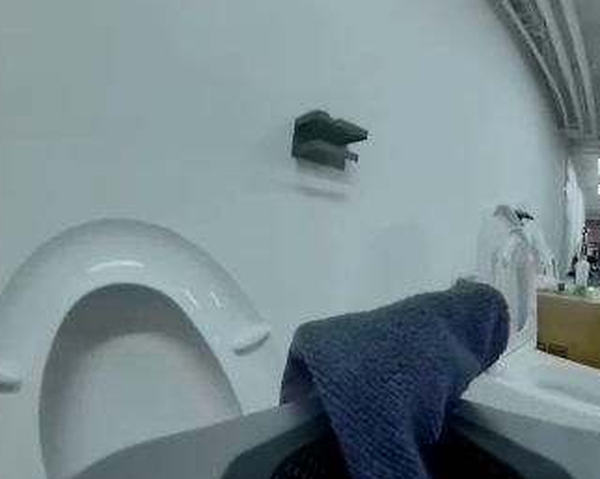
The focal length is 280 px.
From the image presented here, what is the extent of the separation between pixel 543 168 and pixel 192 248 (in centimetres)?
317.3

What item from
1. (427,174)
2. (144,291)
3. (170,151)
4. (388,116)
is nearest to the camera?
(144,291)

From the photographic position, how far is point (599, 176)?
335.6 cm

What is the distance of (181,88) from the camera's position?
560 mm

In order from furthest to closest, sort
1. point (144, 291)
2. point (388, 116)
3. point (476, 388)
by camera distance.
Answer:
point (388, 116)
point (476, 388)
point (144, 291)

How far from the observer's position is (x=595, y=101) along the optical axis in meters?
2.24

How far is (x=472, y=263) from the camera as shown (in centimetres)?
127.8

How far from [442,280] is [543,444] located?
121.3 centimetres

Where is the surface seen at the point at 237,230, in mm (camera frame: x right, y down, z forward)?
(-138, -21, 645)

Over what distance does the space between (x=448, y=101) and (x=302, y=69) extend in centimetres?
75.9

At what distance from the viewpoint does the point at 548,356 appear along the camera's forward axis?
68.3 cm

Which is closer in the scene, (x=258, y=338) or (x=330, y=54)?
(x=258, y=338)

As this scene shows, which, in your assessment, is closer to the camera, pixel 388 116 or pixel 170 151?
pixel 170 151

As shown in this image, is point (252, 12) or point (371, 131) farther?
point (371, 131)

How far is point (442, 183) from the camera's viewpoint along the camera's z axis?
107.3 cm

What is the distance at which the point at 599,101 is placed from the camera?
85.96 inches

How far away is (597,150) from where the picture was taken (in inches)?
120.46

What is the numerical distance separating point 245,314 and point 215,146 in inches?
16.26

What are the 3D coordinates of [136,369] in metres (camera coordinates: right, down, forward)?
(-0.177, 0.130, 0.278)

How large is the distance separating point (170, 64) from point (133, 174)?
231mm

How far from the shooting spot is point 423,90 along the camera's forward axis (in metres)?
0.97

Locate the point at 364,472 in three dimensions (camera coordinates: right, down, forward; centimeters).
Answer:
(1.3, 6.3, 6.1)

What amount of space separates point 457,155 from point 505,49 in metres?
1.32
